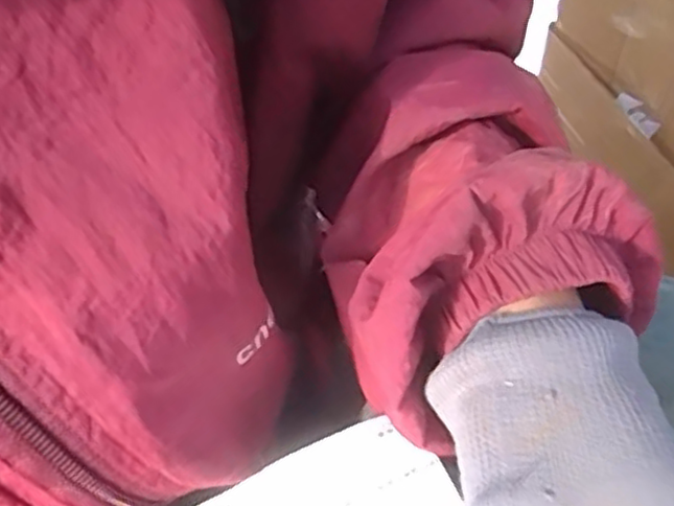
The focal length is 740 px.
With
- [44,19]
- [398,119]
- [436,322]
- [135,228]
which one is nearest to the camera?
[44,19]

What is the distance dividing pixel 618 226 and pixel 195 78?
125 mm

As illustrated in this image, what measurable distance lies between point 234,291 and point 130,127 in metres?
0.052

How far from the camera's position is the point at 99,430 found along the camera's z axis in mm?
201

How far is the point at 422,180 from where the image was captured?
248 mm

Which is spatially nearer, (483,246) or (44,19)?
(44,19)

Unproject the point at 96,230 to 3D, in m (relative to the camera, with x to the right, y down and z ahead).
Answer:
(-0.056, -0.005, 0.192)

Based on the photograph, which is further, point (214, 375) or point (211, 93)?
point (214, 375)

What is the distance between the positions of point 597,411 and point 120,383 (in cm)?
11.9

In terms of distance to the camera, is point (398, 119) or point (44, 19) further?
point (398, 119)

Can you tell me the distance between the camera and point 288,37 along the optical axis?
0.810ft

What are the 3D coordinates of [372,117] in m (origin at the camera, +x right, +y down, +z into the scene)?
(0.014, -0.050, 0.277)

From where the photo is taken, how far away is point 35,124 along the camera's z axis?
0.602 ft

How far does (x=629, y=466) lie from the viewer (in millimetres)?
173

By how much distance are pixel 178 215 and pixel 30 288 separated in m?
0.037

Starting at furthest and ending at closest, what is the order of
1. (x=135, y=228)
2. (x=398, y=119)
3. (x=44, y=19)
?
(x=398, y=119) > (x=135, y=228) > (x=44, y=19)

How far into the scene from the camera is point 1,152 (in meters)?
0.183

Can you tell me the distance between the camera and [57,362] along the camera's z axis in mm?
193

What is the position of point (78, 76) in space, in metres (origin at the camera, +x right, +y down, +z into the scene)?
(-0.057, -0.040, 0.182)

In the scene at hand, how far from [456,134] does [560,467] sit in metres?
0.119

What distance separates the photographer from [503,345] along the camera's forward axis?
19.0cm

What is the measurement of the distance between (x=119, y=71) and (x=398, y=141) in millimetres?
90

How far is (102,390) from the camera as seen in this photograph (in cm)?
19.6
